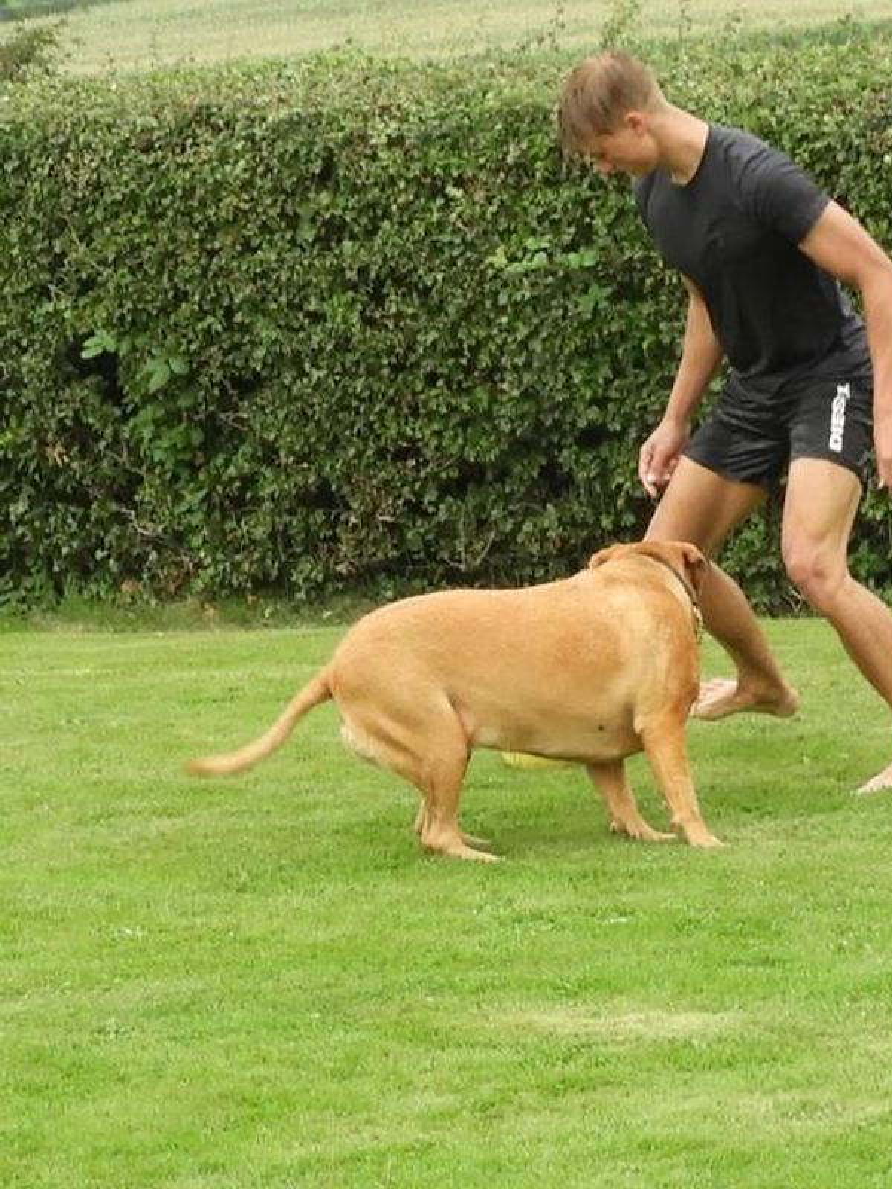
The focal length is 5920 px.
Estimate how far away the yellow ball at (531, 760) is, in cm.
2012.5
